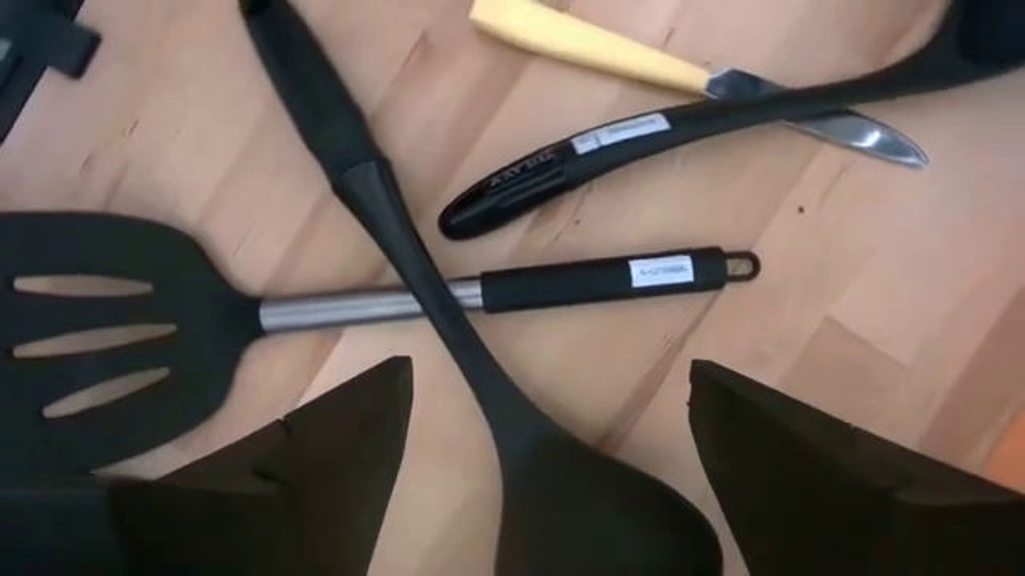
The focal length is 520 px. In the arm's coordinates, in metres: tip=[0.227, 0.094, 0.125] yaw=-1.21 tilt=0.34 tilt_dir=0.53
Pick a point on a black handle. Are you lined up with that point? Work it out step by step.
Black handle: at (681, 271)
Spot straight below the gripper: (546, 324)
Gap right in the picture ~ 0.058 m
Gap up in the picture ~ 0.025 m
Picture right, in the arm's axes = (cos(yaw), sin(yaw)) = (cos(-1.21), sin(-1.21)) = (0.353, -0.936)
Picture up, in the arm's axes = (-sin(yaw), cos(yaw)) = (0.936, 0.353)
Move = gap right * picture right + gap up * picture up = 0.058 * (0.353, -0.936) + 0.025 * (0.936, 0.353) = (0.044, -0.045) m
Target = tip + move = (0.227, 0.094) + (0.044, -0.045) = (0.271, 0.049) m
Length of the move = sqrt(0.044**2 + (-0.045)**2) = 0.063 m
Lined up (within 0.02 m)? 0.063 >= 0.02, so no
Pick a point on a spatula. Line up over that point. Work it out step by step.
Spatula: at (596, 520)
Spot straight below the gripper: (546, 324)
Gap right in the picture ~ 0.021 m
Gap up in the picture ~ -0.081 m
Picture right, in the arm's axes = (cos(yaw), sin(yaw)) = (cos(-1.21), sin(-1.21)) = (0.353, -0.936)
Picture up, in the arm's axes = (-sin(yaw), cos(yaw)) = (0.936, 0.353)
Move = gap right * picture right + gap up * picture up = 0.021 * (0.353, -0.936) + (-0.081) * (0.936, 0.353) = (-0.068, -0.048) m
Target = tip + move = (0.227, 0.094) + (-0.068, -0.048) = (0.159, 0.046) m
Length of the move = sqrt((-0.068)**2 + (-0.048)**2) = 0.083 m
Lined up to begin with (within 0.02 m)? 0.083 >= 0.02, so no
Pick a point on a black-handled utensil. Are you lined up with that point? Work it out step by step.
Black-handled utensil: at (972, 50)
Spot straight below the gripper: (546, 324)
Gap right in the picture ~ 0.178 m
Gap up in the picture ~ 0.120 m
Picture right, in the arm's axes = (cos(yaw), sin(yaw)) = (cos(-1.21), sin(-1.21)) = (0.353, -0.936)
Picture up, in the arm's axes = (-sin(yaw), cos(yaw)) = (0.936, 0.353)
Move = gap right * picture right + gap up * picture up = 0.178 * (0.353, -0.936) + 0.120 * (0.936, 0.353) = (0.175, -0.124) m
Target = tip + move = (0.227, 0.094) + (0.175, -0.124) = (0.402, -0.030) m
Length of the move = sqrt(0.175**2 + (-0.124)**2) = 0.214 m
Lined up (within 0.02 m)? 0.214 >= 0.02, so no
